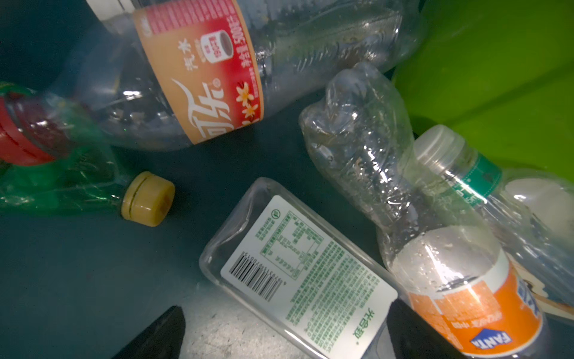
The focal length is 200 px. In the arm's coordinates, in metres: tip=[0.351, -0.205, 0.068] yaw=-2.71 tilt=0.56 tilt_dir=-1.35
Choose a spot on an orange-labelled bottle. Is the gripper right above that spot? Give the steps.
Orange-labelled bottle: pixel (465, 295)
Spot straight below the gripper: (278, 291)
Error right in the image ≈ 0.093 m
Error up in the image ≈ 0.001 m
Image right, in the arm's axes = (cos(yaw), sin(yaw)) = (cos(-2.71), sin(-2.71)) = (-0.908, -0.418)
Image up, in the arm's axes = (-sin(yaw), cos(yaw)) = (0.418, -0.908)
Move = error right × image right + error up × image up = 0.093 × (-0.908, -0.418) + 0.001 × (0.418, -0.908) = (-0.084, -0.040) m
New position = tip + move = (0.351, -0.205) + (-0.084, -0.040) = (0.267, -0.245) m
Length of the move = √((-0.084)² + (-0.040)²) = 0.093 m
Lined up (within 0.02 m)? 0.093 ≥ 0.02, so no
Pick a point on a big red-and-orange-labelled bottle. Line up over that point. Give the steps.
Big red-and-orange-labelled bottle: pixel (201, 71)
Spot straight below the gripper: (278, 291)
Error right in the image ≈ -0.037 m
Error up in the image ≈ 0.099 m
Image right, in the arm's axes = (cos(yaw), sin(yaw)) = (cos(-2.71), sin(-2.71)) = (-0.908, -0.418)
Image up, in the arm's axes = (-sin(yaw), cos(yaw)) = (0.418, -0.908)
Move = error right × image right + error up × image up = -0.037 × (-0.908, -0.418) + 0.099 × (0.418, -0.908) = (0.075, -0.074) m
New position = tip + move = (0.351, -0.205) + (0.075, -0.074) = (0.426, -0.279) m
Length of the move = √(0.075² + (-0.074)²) = 0.105 m
Lined up before the move (within 0.02 m)? 0.105 ≥ 0.02, so no
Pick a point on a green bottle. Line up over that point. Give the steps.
Green bottle: pixel (62, 186)
Spot straight below the gripper: (278, 291)
Error right in the image ≈ -0.114 m
Error up in the image ≈ 0.053 m
Image right, in the arm's axes = (cos(yaw), sin(yaw)) = (cos(-2.71), sin(-2.71)) = (-0.908, -0.418)
Image up, in the arm's axes = (-sin(yaw), cos(yaw)) = (0.418, -0.908)
Move = error right × image right + error up × image up = -0.114 × (-0.908, -0.418) + 0.053 × (0.418, -0.908) = (0.126, 0.000) m
New position = tip + move = (0.351, -0.205) + (0.126, 0.000) = (0.477, -0.205) m
Length of the move = √(0.126² + 0.000²) = 0.126 m
Lined up before the move (within 0.02 m)? 0.126 ≥ 0.02, so no
